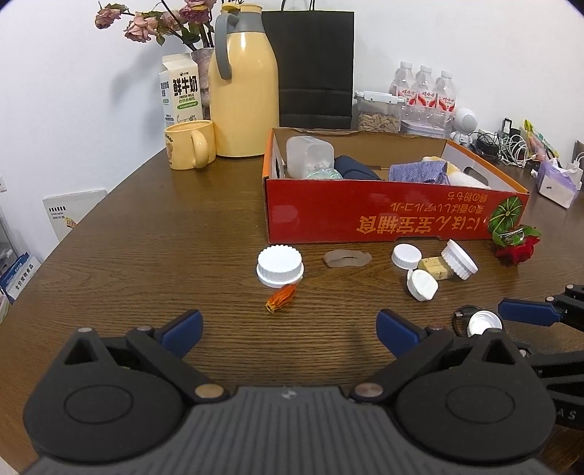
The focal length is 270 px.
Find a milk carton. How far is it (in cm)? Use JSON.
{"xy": [181, 91], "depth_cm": 48.8}
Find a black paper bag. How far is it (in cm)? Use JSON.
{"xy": [315, 65], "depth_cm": 51.6}
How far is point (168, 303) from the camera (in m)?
0.209
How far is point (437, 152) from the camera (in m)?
0.434
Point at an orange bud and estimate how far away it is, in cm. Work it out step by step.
Location: (281, 298)
Endpoints: (266, 309), (298, 284)
Apparent span = sqrt((298 - 266)**2 + (309 - 284)**2) = 41 px
Actual span ~ 3.2 cm
Distance from the camera = focal length * actual span / apparent span = 270 * 3.2 / 41 = 21.1 cm
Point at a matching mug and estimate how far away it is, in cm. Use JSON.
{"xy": [190, 144], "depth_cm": 43.0}
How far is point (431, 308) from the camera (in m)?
0.200
